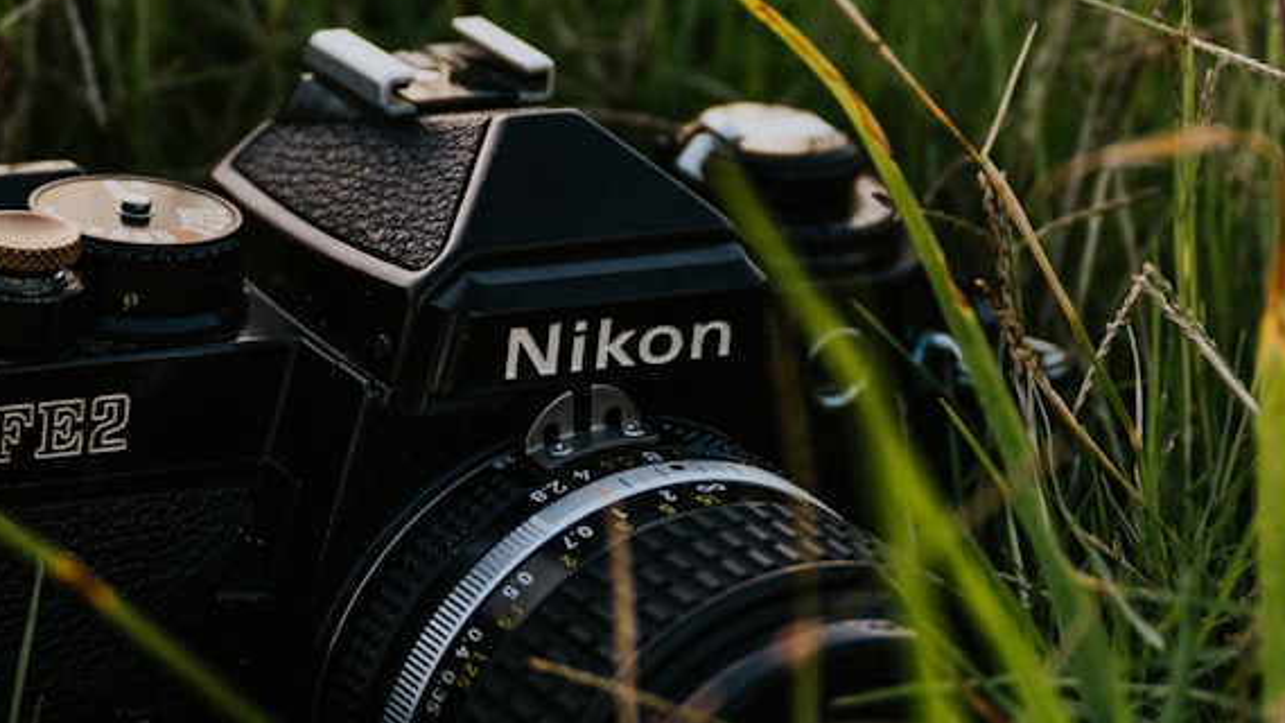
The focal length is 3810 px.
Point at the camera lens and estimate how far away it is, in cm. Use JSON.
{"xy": [606, 674], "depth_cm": 37.3}
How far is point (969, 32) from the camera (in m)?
0.49
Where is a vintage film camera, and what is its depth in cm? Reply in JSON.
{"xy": [355, 453], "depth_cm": 40.2}
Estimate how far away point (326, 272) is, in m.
0.41
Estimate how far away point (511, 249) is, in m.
0.40
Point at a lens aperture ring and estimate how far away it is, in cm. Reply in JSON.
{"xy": [570, 631], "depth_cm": 37.9}
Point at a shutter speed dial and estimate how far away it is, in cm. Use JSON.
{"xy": [152, 256], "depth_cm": 39.6}
